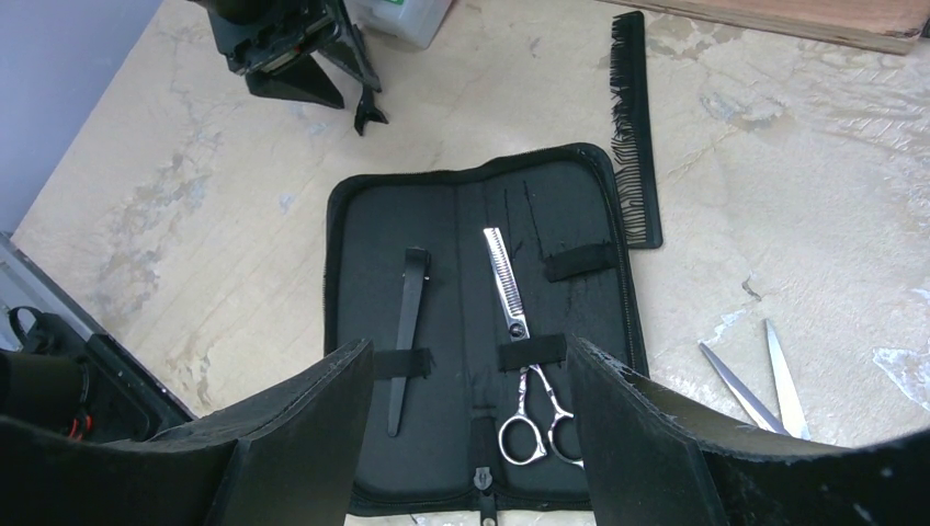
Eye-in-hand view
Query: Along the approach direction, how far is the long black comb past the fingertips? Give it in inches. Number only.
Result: 7.2
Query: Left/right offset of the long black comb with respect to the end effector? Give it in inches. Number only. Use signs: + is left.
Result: -4.0
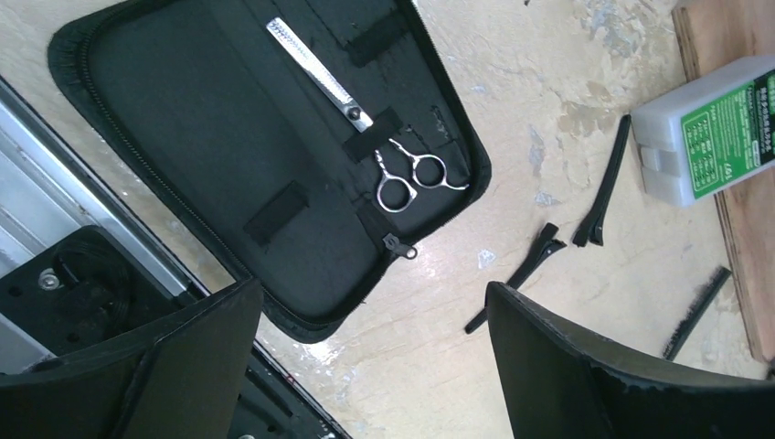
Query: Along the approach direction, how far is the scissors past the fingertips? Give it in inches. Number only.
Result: 6.1
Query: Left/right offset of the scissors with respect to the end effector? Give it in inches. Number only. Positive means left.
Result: 2.1
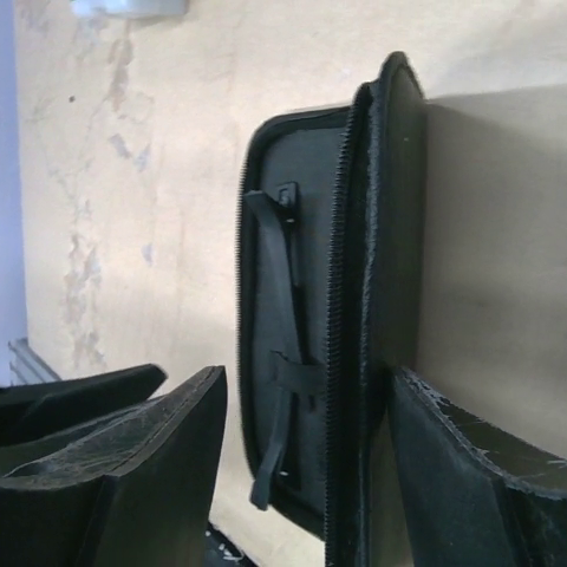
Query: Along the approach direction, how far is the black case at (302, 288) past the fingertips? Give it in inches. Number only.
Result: 3.7
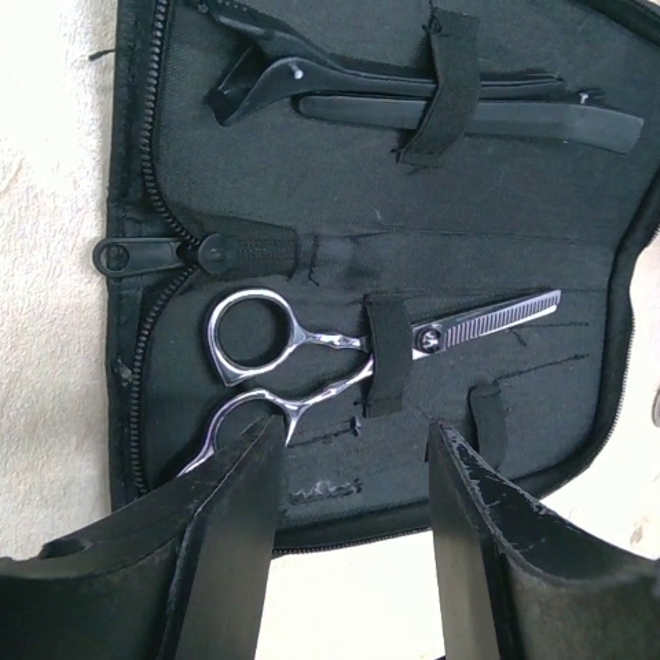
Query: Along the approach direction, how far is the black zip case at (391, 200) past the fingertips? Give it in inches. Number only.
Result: 2.9
